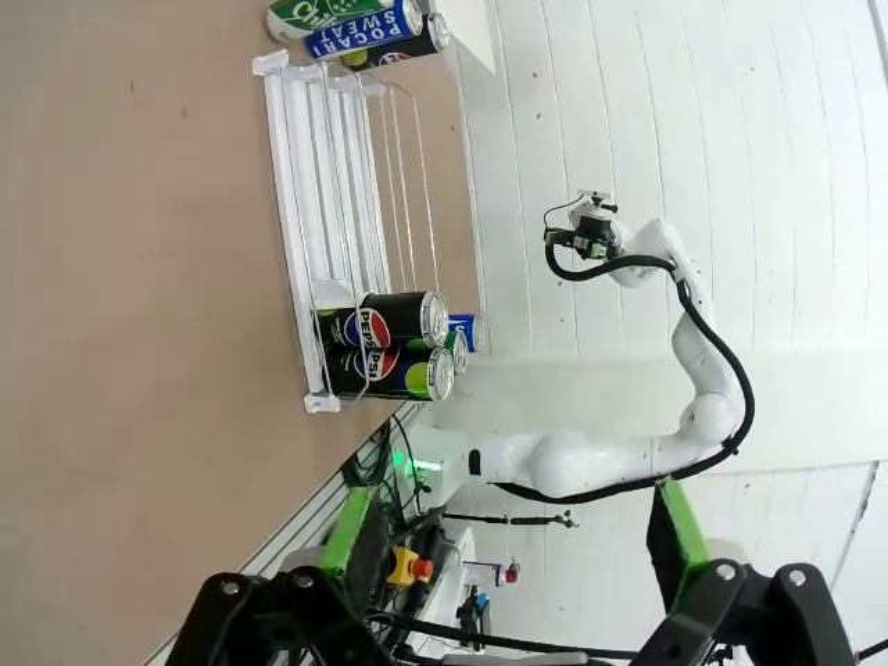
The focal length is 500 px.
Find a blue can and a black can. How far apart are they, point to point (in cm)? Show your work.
Blue can: pixel (398, 21), depth ≈ 47.2 cm
Black can: pixel (390, 318), depth ≈ 48.5 cm
Gap across the image ≈ 32.6 cm
Depth gap = 48.5 - 47.2 = 1.3 cm
Distance = √(gap across the image² + depth gap²) = √(32.6² + 1.3²) = 32.6 cm
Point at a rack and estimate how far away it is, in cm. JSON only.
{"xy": [330, 114], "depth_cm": 55.3}
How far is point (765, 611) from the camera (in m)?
0.077
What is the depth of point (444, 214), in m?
0.942
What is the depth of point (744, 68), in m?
1.545
